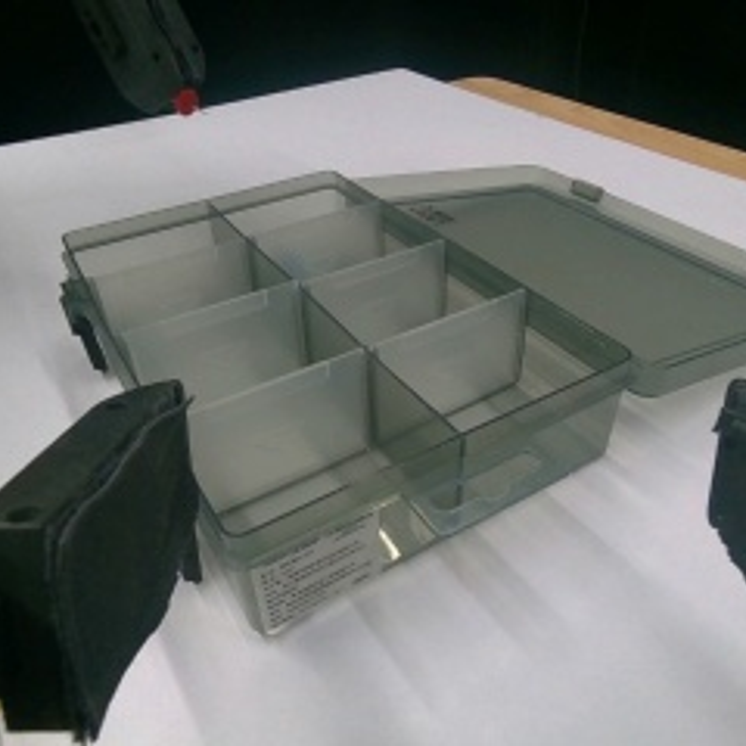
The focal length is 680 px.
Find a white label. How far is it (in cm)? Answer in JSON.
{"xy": [334, 561], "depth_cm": 17.2}
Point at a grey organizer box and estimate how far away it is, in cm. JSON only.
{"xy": [383, 365], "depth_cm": 20.1}
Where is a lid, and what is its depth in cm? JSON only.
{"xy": [704, 303], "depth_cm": 29.4}
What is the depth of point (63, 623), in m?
0.06
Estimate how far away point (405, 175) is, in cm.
42.9
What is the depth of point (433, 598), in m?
0.18
